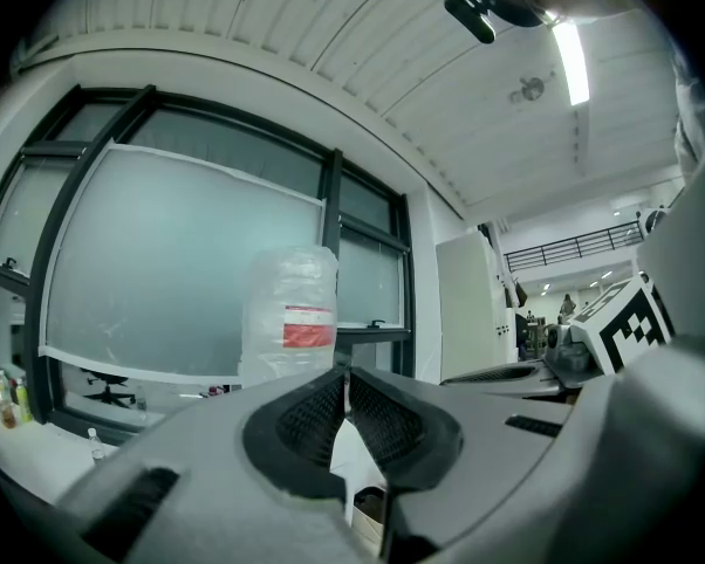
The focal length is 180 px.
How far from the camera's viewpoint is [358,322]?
1264mm

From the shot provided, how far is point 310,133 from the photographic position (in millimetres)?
1170

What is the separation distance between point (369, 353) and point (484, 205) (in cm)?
264.1

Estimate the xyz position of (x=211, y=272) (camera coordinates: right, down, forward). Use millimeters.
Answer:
(-705, -52, 740)

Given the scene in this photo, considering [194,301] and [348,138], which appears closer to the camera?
[194,301]

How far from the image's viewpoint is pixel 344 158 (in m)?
1.432

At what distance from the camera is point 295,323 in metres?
0.385

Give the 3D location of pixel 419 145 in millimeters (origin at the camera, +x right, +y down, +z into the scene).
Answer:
(706, -1412, 1514)

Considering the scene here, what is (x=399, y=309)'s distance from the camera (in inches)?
62.41

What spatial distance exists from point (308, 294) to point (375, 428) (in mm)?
355

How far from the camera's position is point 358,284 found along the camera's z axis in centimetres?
132.6

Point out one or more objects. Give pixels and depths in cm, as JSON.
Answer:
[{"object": "bottle", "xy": [293, 318], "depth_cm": 38.5}]

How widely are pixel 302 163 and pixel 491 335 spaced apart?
1.958 metres

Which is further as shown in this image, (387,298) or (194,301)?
(387,298)

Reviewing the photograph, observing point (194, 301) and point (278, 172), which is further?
point (278, 172)

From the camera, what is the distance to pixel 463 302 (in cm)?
125.1

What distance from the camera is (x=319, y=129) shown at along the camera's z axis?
113.4 centimetres

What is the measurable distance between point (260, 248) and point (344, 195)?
94.7cm
